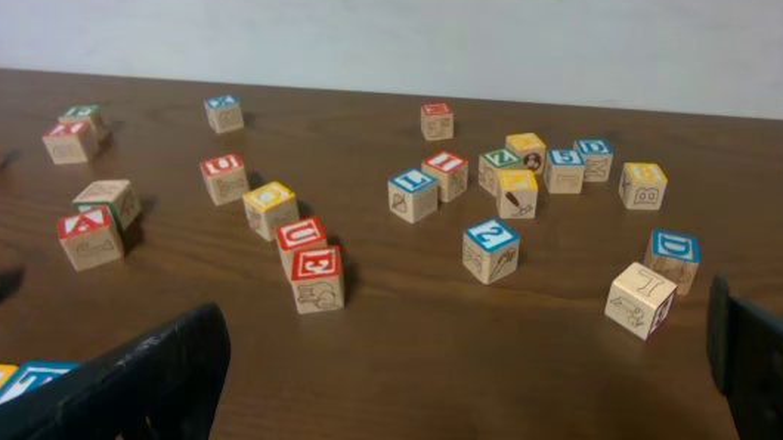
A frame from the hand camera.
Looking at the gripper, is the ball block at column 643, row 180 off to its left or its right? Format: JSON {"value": "right"}
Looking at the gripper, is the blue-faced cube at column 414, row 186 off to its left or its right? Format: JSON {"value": "left"}
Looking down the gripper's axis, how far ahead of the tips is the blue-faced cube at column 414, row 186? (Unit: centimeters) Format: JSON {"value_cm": 27.6}
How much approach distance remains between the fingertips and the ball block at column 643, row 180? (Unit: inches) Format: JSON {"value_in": 11.7}
